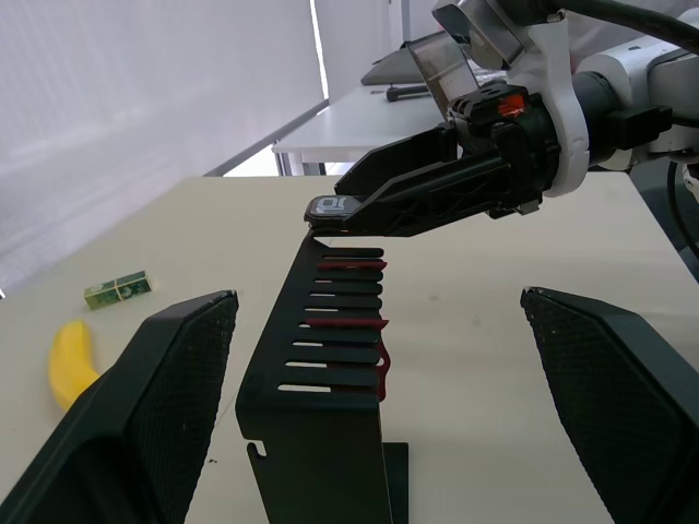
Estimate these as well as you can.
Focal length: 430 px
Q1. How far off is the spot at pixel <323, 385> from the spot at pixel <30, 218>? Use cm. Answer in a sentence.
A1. Measured point to point, the spot at pixel <30, 218> and the spot at pixel <323, 385> are 77.6 cm apart.

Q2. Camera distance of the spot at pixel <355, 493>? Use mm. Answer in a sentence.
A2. In this image, the depth of the spot at pixel <355, 493> is roughly 140 mm.

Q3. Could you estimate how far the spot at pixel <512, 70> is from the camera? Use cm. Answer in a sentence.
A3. The distance from the camera to the spot at pixel <512, 70> is 19.6 cm.

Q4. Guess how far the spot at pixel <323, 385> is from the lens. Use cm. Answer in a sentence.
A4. The distance from the camera to the spot at pixel <323, 385> is 13.0 cm.

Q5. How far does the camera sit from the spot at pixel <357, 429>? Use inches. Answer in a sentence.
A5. The estimated depth of the spot at pixel <357, 429> from the camera is 4.9 in.

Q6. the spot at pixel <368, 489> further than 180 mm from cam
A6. no

